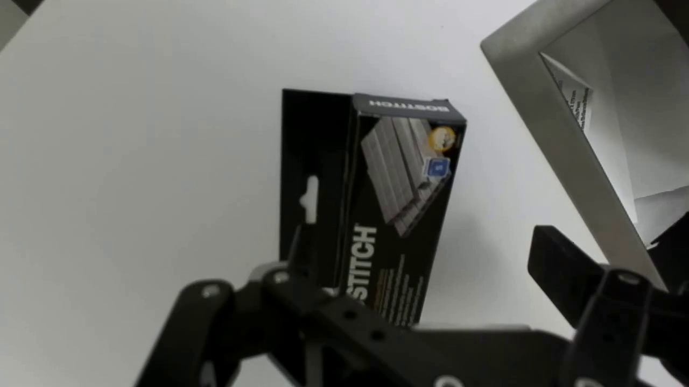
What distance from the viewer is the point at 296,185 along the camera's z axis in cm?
18.8

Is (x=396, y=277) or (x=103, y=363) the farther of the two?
(x=103, y=363)

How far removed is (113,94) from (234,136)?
2.00 inches

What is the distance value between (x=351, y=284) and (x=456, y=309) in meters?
0.086

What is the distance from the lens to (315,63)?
0.529 ft

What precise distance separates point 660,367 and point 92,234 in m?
0.355

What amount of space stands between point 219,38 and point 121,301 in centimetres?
15.6

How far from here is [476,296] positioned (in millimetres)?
226

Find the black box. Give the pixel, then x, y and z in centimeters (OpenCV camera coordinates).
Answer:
(385,215), at (1.5, 0.8, 16.1)

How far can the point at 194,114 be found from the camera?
0.557 ft

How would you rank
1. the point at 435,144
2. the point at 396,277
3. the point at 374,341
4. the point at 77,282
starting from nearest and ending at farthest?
1. the point at 374,341
2. the point at 435,144
3. the point at 396,277
4. the point at 77,282

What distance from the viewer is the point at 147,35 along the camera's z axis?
0.505 feet

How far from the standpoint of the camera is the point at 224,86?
0.164 m

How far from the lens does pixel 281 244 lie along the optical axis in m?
0.204

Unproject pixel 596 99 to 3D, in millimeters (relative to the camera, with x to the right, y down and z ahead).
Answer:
(158, -61, 250)

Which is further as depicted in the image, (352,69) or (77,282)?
(77,282)

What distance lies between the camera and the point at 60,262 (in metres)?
0.205

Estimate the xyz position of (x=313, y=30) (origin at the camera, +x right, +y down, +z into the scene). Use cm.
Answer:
(-1.4, -6.5, 15.5)
